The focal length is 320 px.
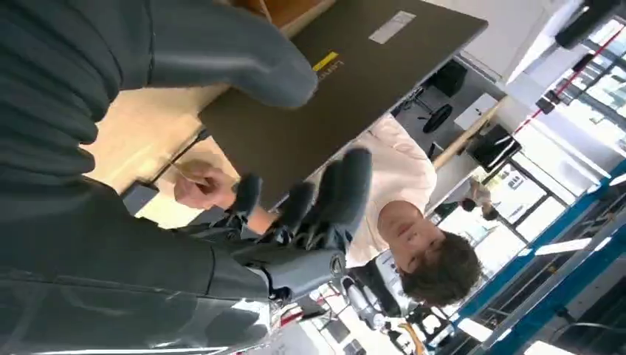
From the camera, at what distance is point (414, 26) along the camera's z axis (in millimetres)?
437

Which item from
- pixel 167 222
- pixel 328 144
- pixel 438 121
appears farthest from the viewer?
pixel 438 121

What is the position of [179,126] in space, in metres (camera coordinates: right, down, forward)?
(-0.224, -0.088, 0.530)

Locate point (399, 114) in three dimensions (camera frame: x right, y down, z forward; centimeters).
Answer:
(86.6, -65.9, 321.1)

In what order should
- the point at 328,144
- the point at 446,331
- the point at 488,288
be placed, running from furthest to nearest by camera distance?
the point at 488,288, the point at 446,331, the point at 328,144

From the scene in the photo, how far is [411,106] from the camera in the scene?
3225 millimetres

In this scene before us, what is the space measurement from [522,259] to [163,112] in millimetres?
6279

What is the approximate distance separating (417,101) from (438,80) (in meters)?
0.279

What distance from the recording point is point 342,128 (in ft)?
1.280

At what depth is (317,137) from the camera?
1.306ft

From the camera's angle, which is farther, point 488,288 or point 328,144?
point 488,288

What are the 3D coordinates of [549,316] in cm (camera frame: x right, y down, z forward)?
(262.8, 152.5, 352.0)

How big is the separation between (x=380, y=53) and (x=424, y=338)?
2.033m

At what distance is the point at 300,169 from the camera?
381 millimetres

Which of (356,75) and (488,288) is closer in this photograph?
(356,75)

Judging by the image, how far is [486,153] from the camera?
9.902 feet

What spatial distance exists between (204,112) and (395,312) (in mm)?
1874

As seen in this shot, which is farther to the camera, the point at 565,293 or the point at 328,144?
the point at 565,293

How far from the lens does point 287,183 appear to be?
377mm

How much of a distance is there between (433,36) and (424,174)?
22.43 inches

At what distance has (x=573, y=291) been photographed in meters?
3.575

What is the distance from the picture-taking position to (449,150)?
281.2 cm

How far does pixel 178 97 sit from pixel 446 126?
2940 millimetres
